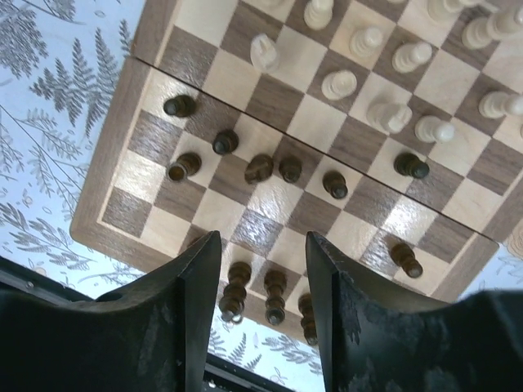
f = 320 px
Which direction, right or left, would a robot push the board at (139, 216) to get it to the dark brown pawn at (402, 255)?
right
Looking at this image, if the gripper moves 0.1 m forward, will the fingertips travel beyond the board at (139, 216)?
yes
